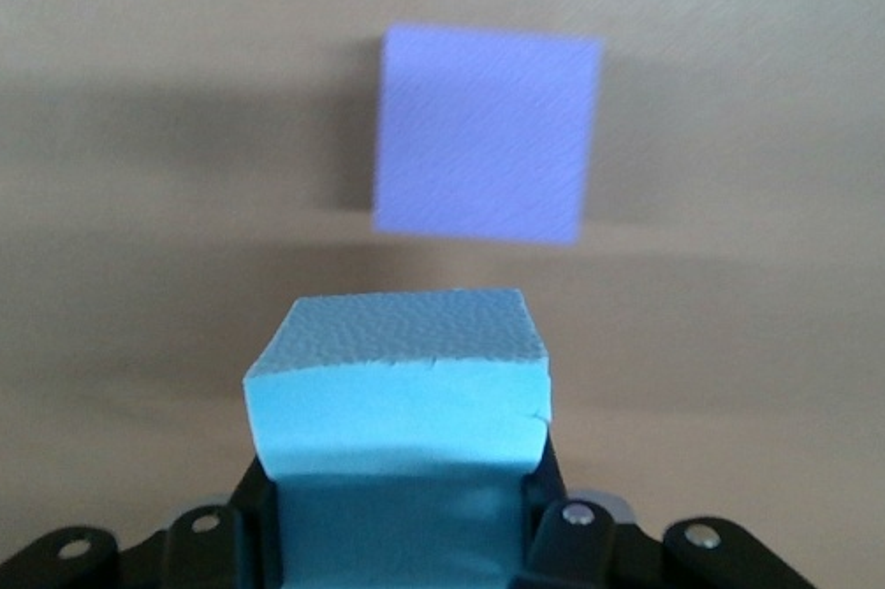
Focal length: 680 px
* **the purple block aperture needed:** 60 mm
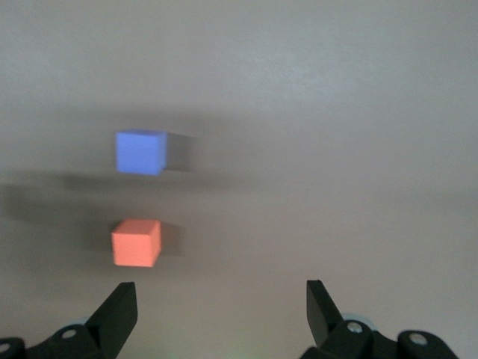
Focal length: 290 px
* **the orange block at (137, 237) aperture needed:** 83 mm
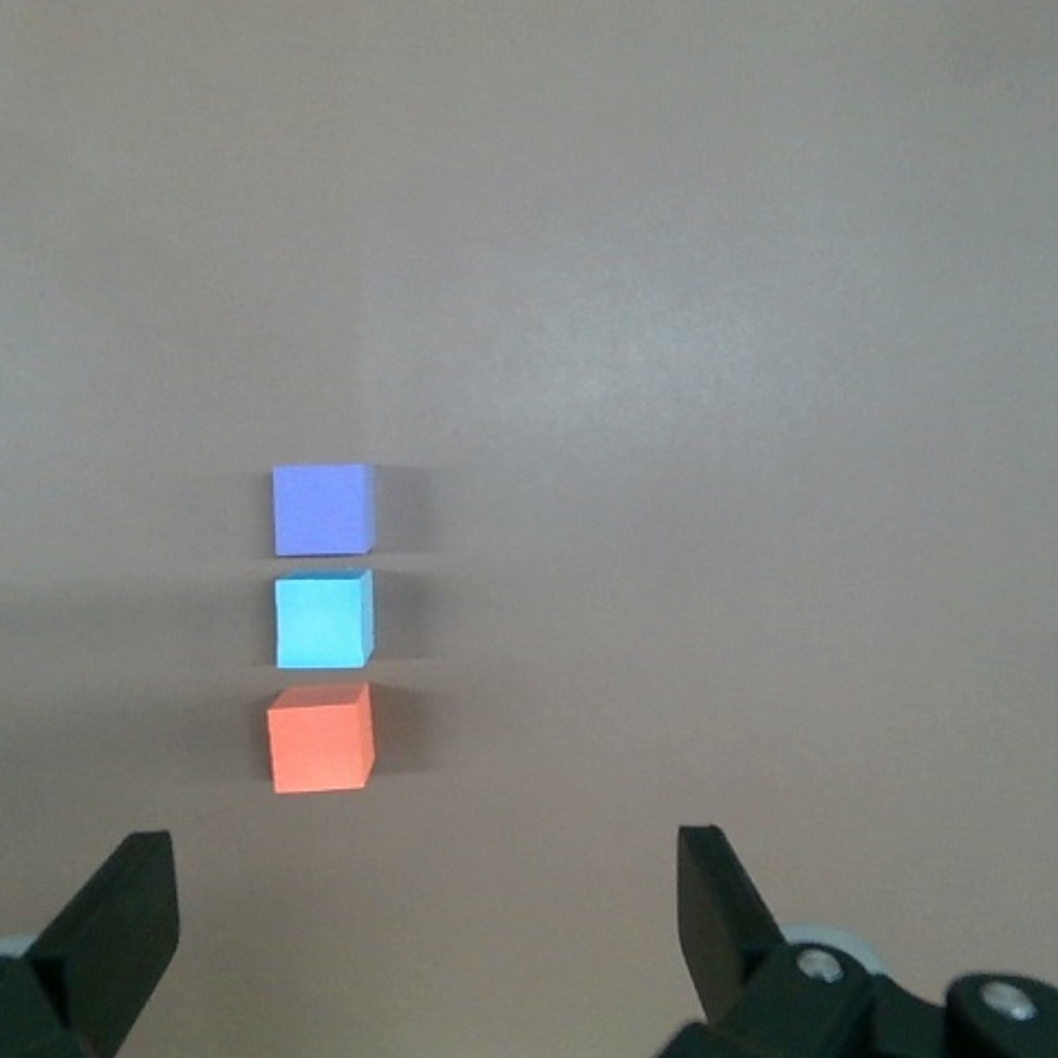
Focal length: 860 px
* **the blue block at (325, 605) aperture needed:** 65 mm
